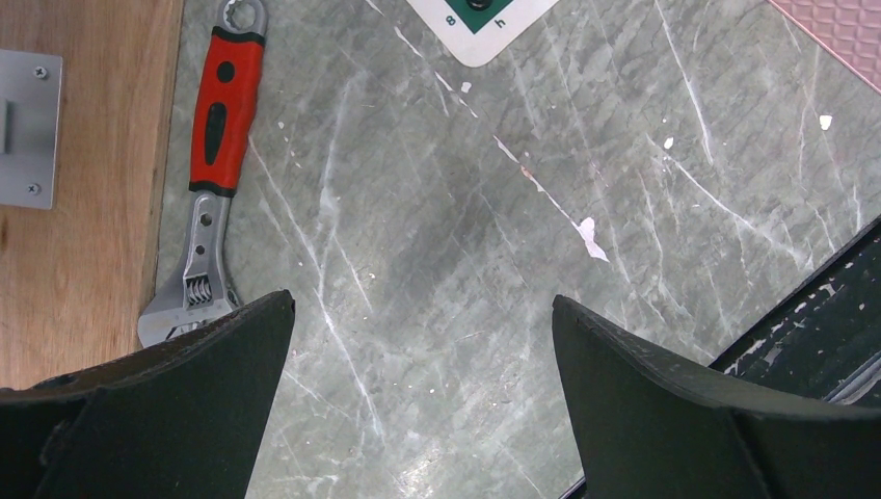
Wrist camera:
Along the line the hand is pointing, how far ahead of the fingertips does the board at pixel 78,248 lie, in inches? 4.2 in.
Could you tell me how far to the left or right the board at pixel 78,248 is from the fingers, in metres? Left by 0.237 m.
